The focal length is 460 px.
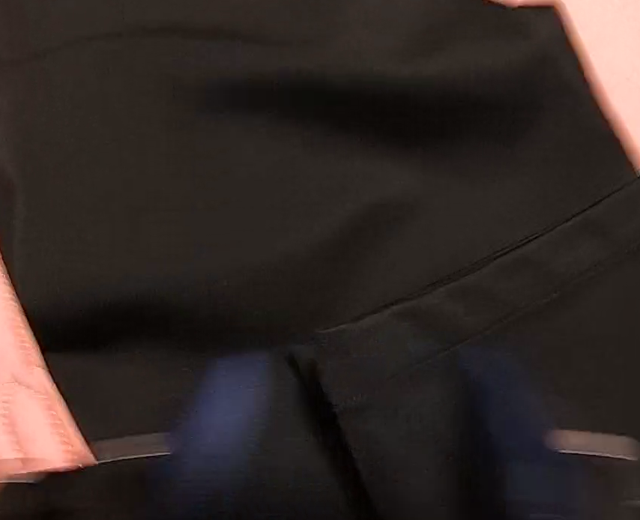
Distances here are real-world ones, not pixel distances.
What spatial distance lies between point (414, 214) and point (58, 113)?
17.3cm

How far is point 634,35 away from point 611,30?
0.027 meters

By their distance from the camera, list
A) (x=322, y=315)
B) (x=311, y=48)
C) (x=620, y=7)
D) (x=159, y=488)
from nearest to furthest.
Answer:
(x=159, y=488), (x=322, y=315), (x=311, y=48), (x=620, y=7)

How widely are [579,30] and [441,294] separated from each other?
241 mm

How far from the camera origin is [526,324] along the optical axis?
0.169 metres

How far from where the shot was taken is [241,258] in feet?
0.553

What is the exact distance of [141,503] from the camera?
6.6 centimetres

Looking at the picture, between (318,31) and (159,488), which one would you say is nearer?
(159,488)

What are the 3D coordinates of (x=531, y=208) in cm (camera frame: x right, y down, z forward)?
(9.3, -2.2, 18.8)

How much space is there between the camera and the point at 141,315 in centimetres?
15.9

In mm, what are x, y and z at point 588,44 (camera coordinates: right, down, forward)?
(185, -149, 257)

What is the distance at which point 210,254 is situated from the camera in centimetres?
16.8

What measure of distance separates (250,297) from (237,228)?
27 mm

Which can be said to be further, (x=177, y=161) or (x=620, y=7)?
(x=620, y=7)

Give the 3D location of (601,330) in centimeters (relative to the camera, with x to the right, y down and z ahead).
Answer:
(11.6, 3.1, 16.6)

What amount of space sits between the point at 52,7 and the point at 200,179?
163 mm

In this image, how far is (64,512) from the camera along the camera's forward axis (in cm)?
6.2

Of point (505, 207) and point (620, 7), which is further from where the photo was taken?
point (620, 7)

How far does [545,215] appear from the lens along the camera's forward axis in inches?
7.36

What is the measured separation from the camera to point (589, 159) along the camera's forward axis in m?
0.201

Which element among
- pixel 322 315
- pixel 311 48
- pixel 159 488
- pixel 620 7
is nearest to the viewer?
pixel 159 488

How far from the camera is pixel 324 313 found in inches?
6.52

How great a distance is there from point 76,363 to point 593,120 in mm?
273
